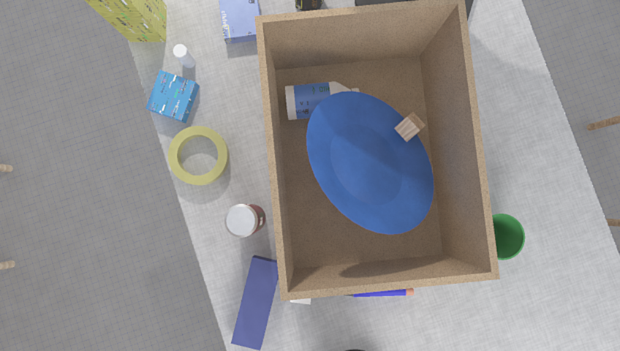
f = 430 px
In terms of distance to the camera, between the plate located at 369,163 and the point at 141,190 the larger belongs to the point at 141,190.
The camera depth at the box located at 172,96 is 80.2 cm.
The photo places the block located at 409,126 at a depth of 72.2 cm.
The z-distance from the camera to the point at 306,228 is 81.1 cm.
